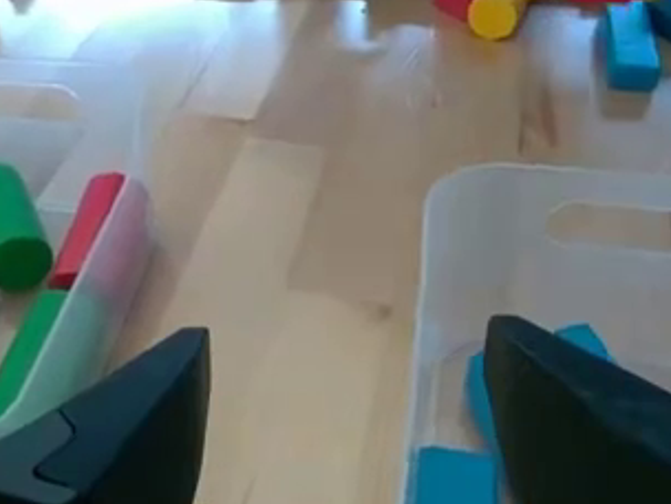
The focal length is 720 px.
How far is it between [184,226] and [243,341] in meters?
0.076

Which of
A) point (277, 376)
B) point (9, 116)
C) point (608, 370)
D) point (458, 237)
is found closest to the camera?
point (608, 370)

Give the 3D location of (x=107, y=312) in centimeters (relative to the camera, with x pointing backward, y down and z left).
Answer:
(-27.4, 2.4, 9.0)

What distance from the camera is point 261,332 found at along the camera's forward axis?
0.296 m

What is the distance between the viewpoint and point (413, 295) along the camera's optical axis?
1.014 feet

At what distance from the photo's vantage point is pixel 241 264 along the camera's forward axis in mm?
322

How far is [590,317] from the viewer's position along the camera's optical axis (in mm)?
301

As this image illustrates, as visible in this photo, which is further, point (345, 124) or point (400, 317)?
point (345, 124)

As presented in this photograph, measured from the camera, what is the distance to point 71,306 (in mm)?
238

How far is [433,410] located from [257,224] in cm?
12.3

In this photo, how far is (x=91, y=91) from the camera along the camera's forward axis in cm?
41.9

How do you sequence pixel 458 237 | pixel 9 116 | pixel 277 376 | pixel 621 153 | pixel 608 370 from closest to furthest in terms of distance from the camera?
pixel 608 370 → pixel 458 237 → pixel 277 376 → pixel 621 153 → pixel 9 116

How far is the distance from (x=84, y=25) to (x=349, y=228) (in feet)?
0.887

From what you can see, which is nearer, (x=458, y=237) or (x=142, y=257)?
(x=458, y=237)

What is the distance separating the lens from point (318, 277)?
1.037 ft

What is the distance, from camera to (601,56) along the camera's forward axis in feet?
1.426

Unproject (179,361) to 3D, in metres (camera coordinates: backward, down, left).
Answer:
(-0.084, 0.013, 0.019)

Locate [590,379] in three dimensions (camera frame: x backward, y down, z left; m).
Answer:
(-0.085, 0.014, -0.029)

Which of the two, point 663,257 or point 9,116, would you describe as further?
point 9,116

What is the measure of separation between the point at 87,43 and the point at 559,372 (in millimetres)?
446

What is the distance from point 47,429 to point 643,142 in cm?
36.9

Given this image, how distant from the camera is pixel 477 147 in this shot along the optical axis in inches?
14.84

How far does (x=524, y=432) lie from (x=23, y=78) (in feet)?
1.399
